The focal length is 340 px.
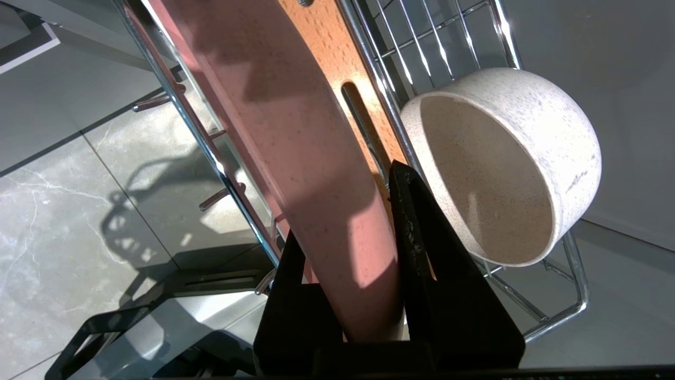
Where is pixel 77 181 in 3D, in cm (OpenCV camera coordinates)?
(-54.2, -2.6, 70.8)

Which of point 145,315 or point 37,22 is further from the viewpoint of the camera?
point 145,315

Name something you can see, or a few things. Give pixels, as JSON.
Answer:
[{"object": "wide salmon-pink plate", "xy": [295, 138]}]

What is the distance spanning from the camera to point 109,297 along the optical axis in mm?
762

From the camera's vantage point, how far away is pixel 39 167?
2.291 feet

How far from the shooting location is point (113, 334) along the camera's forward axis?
0.55 meters

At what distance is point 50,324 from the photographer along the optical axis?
77.1cm

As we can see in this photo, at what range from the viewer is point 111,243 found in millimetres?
737

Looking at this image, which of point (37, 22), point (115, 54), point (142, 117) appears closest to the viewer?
point (37, 22)

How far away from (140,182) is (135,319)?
0.29 m

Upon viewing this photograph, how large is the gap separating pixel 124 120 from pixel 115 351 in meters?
0.43

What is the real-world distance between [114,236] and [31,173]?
0.20 meters

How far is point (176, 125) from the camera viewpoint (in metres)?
0.70

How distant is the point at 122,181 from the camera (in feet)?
2.33

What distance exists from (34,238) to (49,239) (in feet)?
0.10

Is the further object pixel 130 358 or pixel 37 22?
pixel 130 358

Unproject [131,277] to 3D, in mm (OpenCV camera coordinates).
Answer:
(-458, 186, 754)

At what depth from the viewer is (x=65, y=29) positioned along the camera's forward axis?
1.120ft
